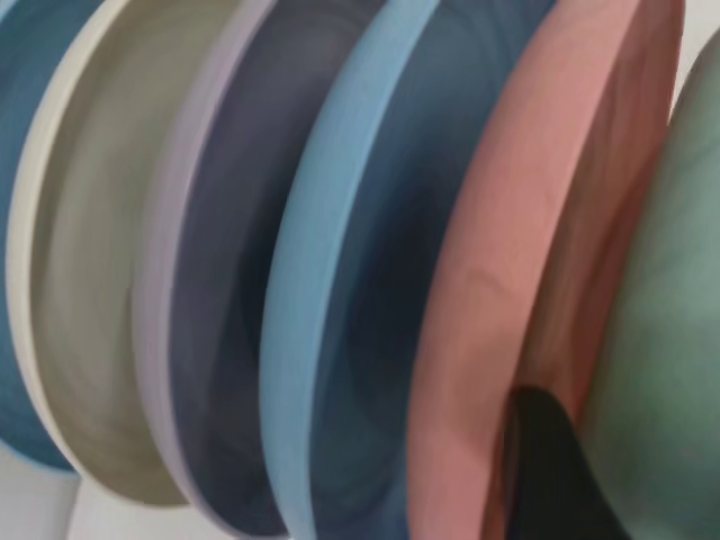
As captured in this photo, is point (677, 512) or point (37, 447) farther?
point (37, 447)

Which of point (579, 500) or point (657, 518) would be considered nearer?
point (579, 500)

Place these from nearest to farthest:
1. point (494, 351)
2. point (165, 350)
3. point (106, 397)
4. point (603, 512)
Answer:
point (603, 512) → point (494, 351) → point (165, 350) → point (106, 397)

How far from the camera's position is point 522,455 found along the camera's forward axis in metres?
0.103

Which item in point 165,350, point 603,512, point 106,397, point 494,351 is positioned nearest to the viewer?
point 603,512

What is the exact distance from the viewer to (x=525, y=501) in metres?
0.091

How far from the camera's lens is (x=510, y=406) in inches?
4.61

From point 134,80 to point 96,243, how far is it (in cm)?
4.5

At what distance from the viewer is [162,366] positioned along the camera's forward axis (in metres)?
0.160

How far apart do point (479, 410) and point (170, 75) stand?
0.135 m

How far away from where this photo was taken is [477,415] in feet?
0.385

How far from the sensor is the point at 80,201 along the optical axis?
181 millimetres

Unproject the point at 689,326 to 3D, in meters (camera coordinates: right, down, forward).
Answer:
(0.055, 0.008, 0.118)

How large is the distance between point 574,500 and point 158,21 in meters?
0.160

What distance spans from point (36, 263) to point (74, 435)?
4.8cm

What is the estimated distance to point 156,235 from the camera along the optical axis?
6.25 inches

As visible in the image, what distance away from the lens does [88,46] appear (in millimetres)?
170

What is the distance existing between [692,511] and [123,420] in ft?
0.512

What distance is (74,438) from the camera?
0.608 feet

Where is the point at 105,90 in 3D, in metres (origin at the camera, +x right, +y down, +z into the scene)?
(-0.067, -0.048, 0.179)

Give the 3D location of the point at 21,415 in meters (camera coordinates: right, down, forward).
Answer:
(-0.104, 0.041, 0.210)

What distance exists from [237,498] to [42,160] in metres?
0.102

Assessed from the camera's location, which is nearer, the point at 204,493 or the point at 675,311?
the point at 675,311
